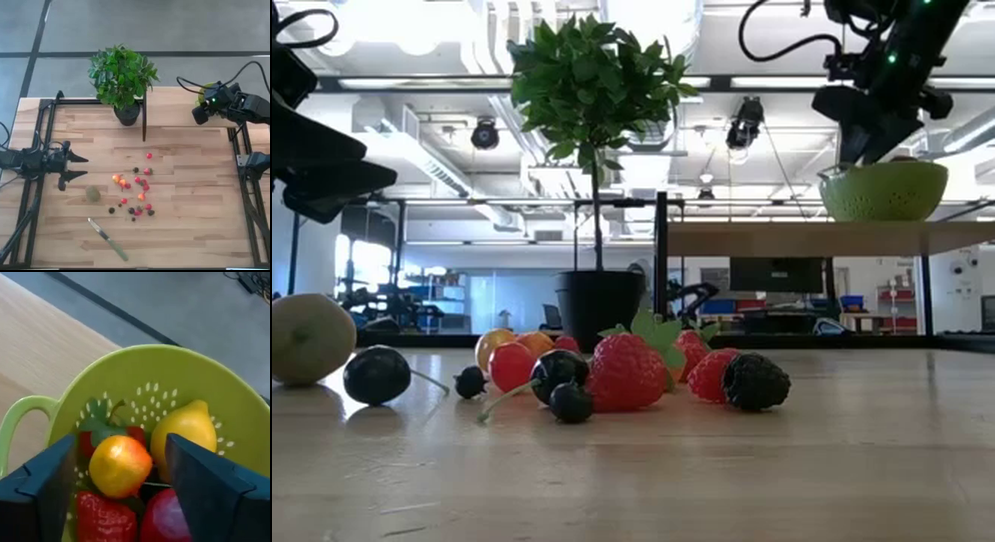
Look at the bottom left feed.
How much distance separates the camera from the orange-red fruit located at (120, 465) (millimetres)? No need to be exact. Answer in JSON.
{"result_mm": 134}
what depth is the strawberry located at (101, 519) at
Give it in millimetres. No need to be exact. Answer in JSON.
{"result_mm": 130}
does the green colander bowl located at (254, 422) fall within 150 mm of gripper tips
Answer in JSON.
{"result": true}
For the hand to aim right at the strawberry located at (101, 519), up or down according to its camera? Answer in JSON.
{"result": "down"}
